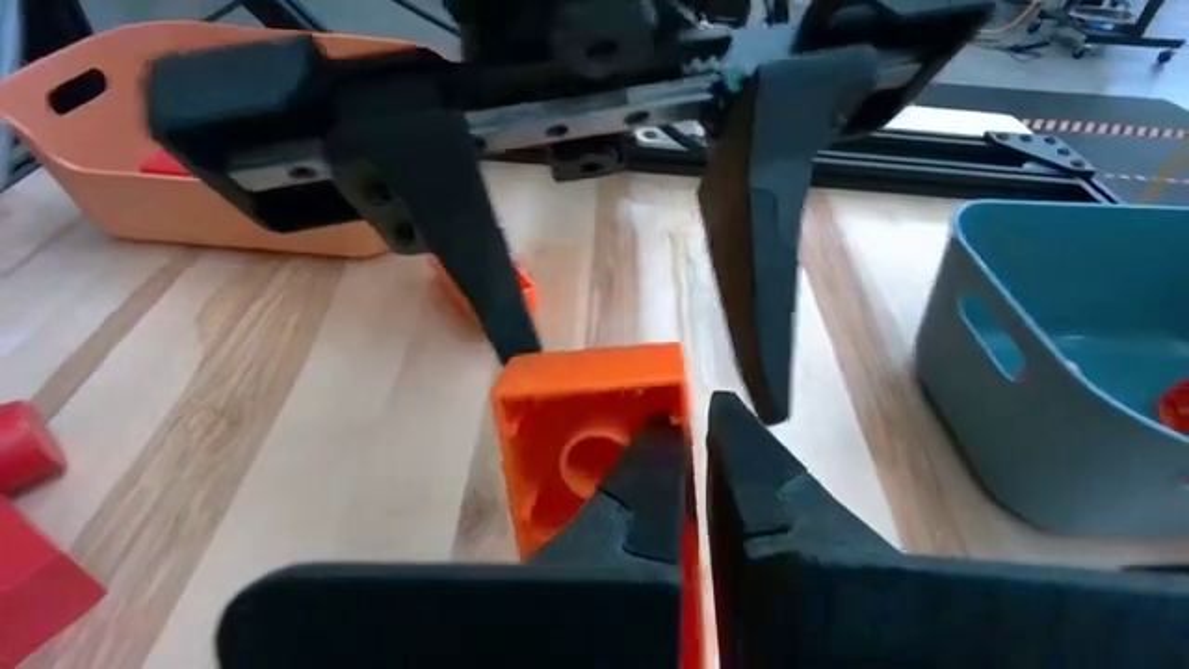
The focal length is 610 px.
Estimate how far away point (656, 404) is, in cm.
9.9
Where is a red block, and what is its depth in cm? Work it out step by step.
Position in the image: (30, 454)
Endpoints: (32, 406), (32, 484)
Size in the image = 484 − 406 = 78 px
Actual size ≈ 2.9 cm
Depth = focal length × actual size ÷ size in the image = 610 × 2.9 ÷ 78 = 22.7 cm
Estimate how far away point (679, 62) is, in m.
0.141
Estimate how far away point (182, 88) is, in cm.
11.6
